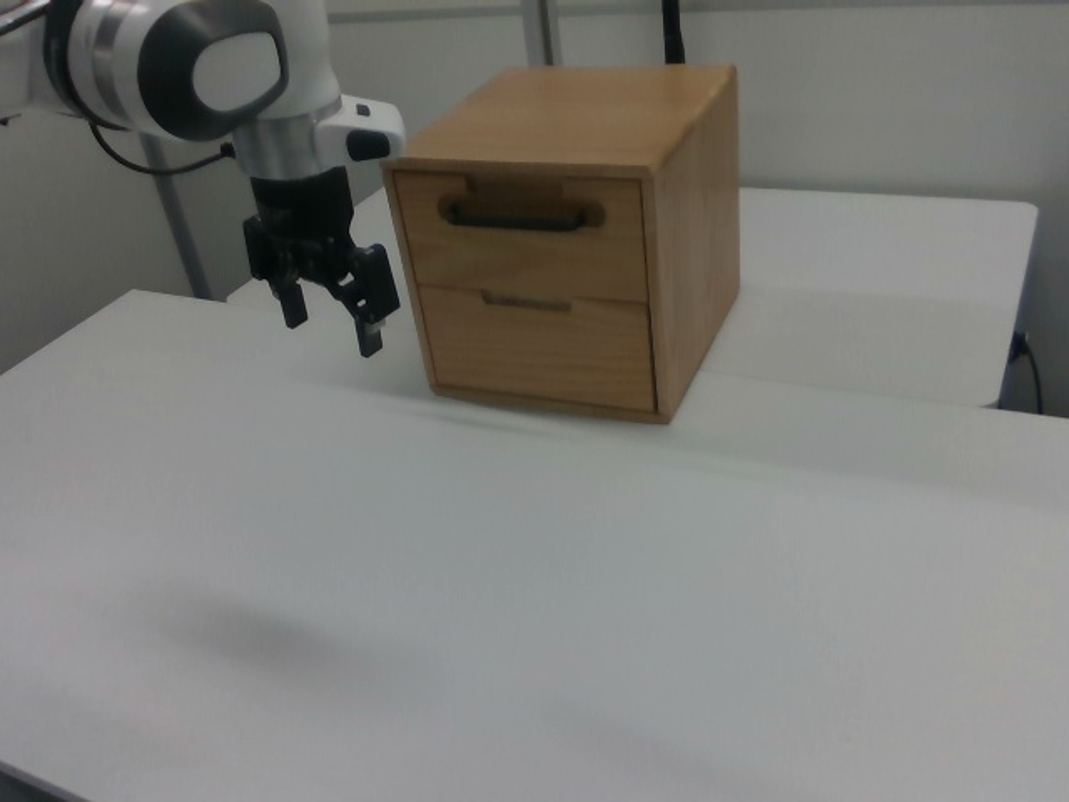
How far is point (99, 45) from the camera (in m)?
0.65
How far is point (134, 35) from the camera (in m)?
0.63
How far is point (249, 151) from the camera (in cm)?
75.5
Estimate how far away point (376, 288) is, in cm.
81.7
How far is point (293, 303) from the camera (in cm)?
90.6
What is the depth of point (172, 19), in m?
0.63
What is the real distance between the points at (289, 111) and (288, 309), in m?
0.22
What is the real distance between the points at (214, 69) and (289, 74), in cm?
8.0
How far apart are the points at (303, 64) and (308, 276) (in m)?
0.19
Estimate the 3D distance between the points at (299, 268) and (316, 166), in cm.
11.5
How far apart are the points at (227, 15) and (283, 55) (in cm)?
5.2
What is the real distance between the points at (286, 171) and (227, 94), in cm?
10.2
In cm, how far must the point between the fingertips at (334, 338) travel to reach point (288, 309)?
5.0
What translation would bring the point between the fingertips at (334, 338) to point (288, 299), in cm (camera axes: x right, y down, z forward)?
-4.2, -3.4, 0.0
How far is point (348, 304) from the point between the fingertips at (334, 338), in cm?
6.8
